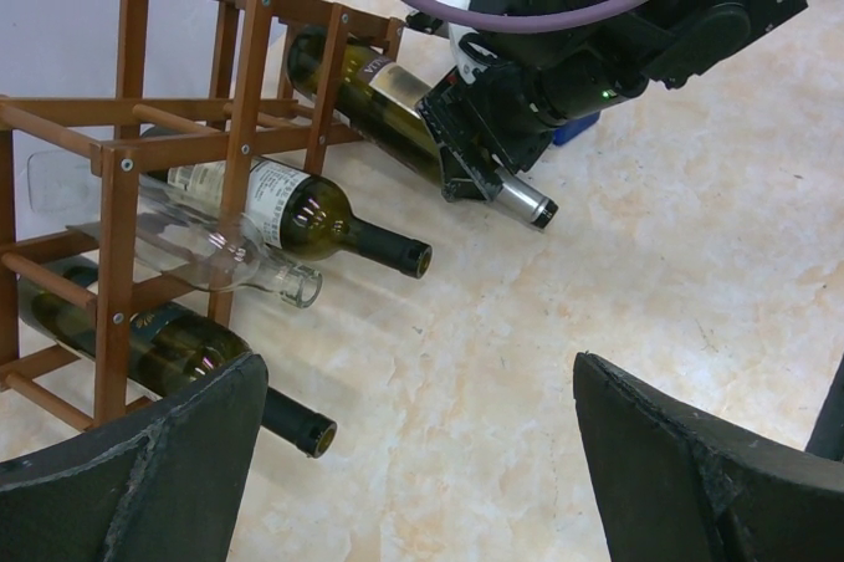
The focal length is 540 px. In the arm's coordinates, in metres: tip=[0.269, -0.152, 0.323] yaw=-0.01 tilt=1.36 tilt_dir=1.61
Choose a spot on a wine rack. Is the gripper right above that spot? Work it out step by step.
Wine rack: pixel (262, 133)
Where the gripper would land: (494, 505)
Gap right in the image ≈ -0.157 m
Gap up in the image ≈ 0.264 m
Image right, in the arm's axes = (cos(yaw), sin(yaw)) = (cos(-0.01), sin(-0.01)) = (1.000, -0.010)
Image up, in the arm's axes = (-sin(yaw), cos(yaw)) = (0.010, 1.000)
Move = gap right · image right + gap up · image up = -0.157 · (1.000, -0.010) + 0.264 · (0.010, 1.000) = (-0.154, 0.266) m
Target = tip + move = (0.269, -0.152) + (-0.154, 0.266) = (0.115, 0.114) m
Distance to move = √((-0.154)² + 0.266²) = 0.307 m
Lined up (within 0.02 m)? 0.307 ≥ 0.02, so no
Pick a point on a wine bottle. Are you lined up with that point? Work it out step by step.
Wine bottle: pixel (379, 96)
Where the gripper would land: (494, 505)
Gap right in the image ≈ -0.075 m
Gap up in the image ≈ 0.342 m
Image right, in the arm's axes = (cos(yaw), sin(yaw)) = (cos(-0.01), sin(-0.01)) = (1.000, -0.010)
Image up, in the arm's axes = (-sin(yaw), cos(yaw)) = (0.010, 1.000)
Move = gap right · image right + gap up · image up = -0.075 · (1.000, -0.010) + 0.342 · (0.010, 1.000) = (-0.072, 0.343) m
Target = tip + move = (0.269, -0.152) + (-0.072, 0.343) = (0.197, 0.191) m
Distance to move = √((-0.072)² + 0.343²) = 0.350 m
Lined up (within 0.02 m)? 0.350 ≥ 0.02, so no
